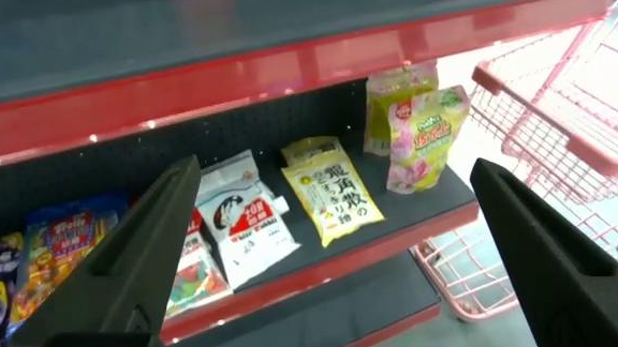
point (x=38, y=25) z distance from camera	32.4 centimetres
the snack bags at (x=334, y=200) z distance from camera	66.4 centimetres
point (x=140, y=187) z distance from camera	70.0 centimetres
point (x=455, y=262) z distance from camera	118.7 centimetres
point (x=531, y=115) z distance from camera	60.0 centimetres
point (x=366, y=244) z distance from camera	63.6 centimetres
